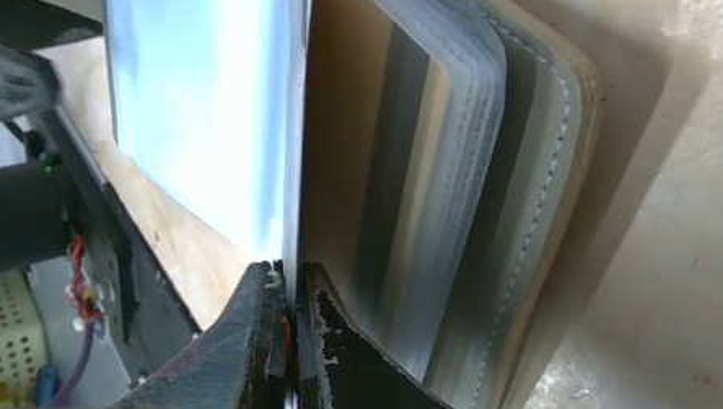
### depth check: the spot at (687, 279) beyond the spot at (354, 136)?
nope

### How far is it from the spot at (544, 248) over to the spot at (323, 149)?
~2.5 inches

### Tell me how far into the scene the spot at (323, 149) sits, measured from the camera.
Close to 6.3 inches.

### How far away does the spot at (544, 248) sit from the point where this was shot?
The spot at (544, 248) sits about 4.4 inches away.

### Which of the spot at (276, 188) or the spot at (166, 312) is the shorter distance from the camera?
It's the spot at (276, 188).

